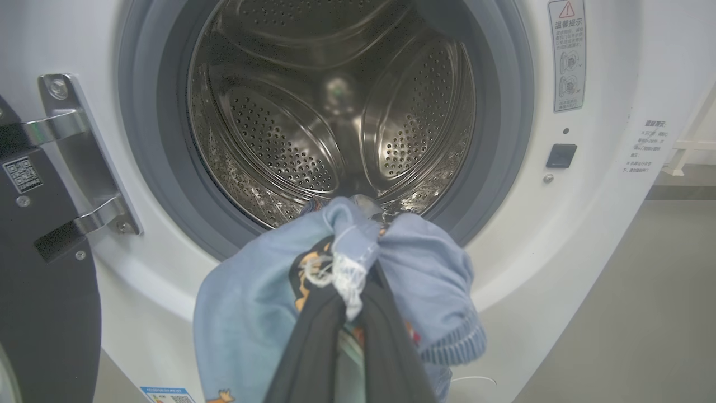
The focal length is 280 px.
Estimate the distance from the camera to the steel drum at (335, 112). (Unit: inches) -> Approx. 20.0 in
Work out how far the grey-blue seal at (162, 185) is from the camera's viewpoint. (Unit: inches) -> Approx. 9.0 in
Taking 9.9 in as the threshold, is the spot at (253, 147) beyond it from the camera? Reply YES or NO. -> YES
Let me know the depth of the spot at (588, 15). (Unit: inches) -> Approx. 7.2 in
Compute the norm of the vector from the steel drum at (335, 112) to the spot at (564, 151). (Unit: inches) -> Approx. 14.5 in
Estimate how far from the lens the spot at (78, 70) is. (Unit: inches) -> Approx. 7.1 in
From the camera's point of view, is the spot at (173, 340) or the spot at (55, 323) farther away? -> The spot at (173, 340)
